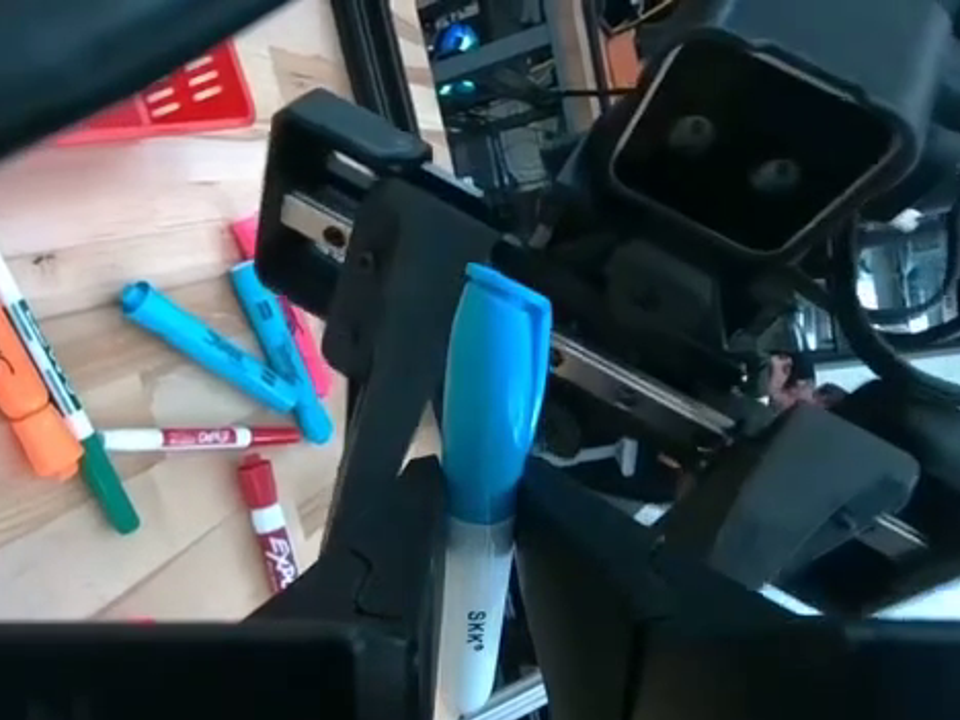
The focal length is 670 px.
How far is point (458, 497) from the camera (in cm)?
9.5
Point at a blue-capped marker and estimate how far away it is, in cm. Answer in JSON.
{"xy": [146, 306], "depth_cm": 30.3}
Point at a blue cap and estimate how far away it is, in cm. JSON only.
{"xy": [497, 360], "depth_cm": 8.8}
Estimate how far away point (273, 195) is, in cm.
16.5
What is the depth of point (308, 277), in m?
0.18
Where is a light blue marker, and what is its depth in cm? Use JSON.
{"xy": [284, 349], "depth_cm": 38.8}
